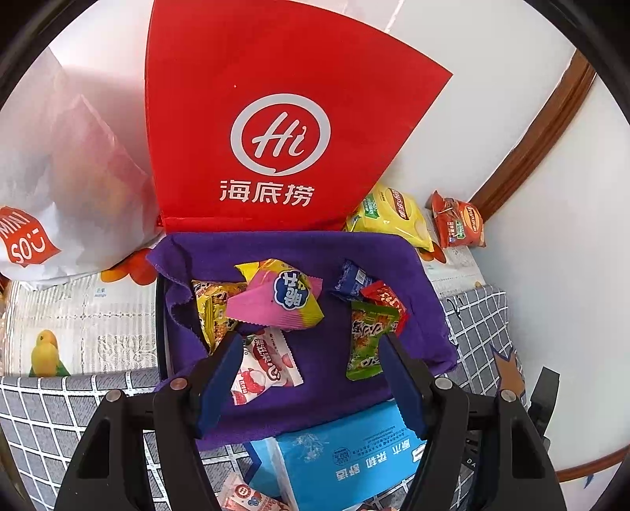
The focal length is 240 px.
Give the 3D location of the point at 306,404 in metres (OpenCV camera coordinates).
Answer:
(-0.004, 0.129, 0.215)

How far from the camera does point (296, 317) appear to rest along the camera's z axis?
21.7 cm

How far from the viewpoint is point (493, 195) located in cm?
47.8

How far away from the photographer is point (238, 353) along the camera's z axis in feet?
0.34

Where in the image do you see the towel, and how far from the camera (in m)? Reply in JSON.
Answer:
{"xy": [299, 247], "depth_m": 0.296}

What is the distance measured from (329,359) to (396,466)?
0.14m

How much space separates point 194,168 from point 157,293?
0.12 metres

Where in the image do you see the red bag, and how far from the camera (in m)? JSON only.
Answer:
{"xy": [272, 117], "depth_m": 0.158}

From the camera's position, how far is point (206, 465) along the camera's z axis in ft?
0.51

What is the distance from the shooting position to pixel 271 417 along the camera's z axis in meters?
0.19

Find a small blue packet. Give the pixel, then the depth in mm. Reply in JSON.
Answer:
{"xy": [352, 278], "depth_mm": 297}

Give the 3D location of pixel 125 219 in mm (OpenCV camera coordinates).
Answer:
(-193, -56, 195)

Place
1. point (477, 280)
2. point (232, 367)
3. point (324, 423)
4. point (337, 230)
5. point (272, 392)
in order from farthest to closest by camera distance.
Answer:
point (477, 280) → point (337, 230) → point (272, 392) → point (324, 423) → point (232, 367)

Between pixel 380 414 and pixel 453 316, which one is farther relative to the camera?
pixel 453 316

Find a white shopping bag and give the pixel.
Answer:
(67,164)

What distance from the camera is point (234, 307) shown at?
185mm

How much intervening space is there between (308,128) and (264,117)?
0.04 m

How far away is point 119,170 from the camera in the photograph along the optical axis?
0.17m

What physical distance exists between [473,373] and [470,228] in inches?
12.66

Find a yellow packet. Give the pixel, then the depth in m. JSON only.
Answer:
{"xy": [215, 311], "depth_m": 0.189}

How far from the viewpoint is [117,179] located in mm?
165

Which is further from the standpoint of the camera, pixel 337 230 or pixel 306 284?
pixel 337 230
